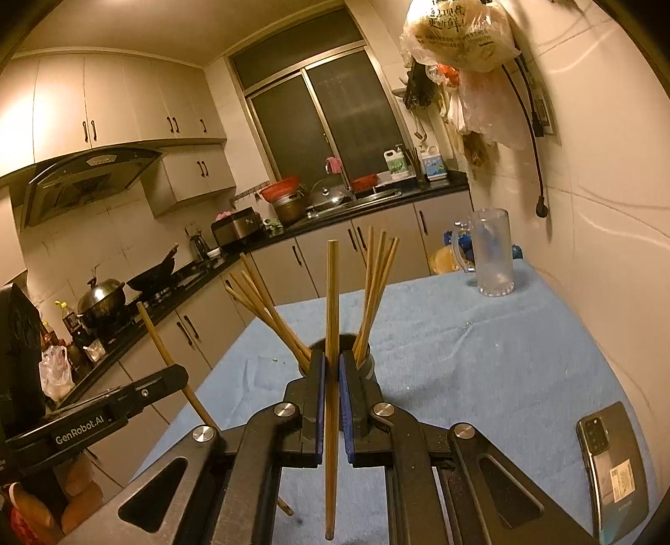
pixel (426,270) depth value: 5 feet
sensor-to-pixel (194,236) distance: 6 feet
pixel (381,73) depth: 5 feet
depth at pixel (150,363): 3 feet
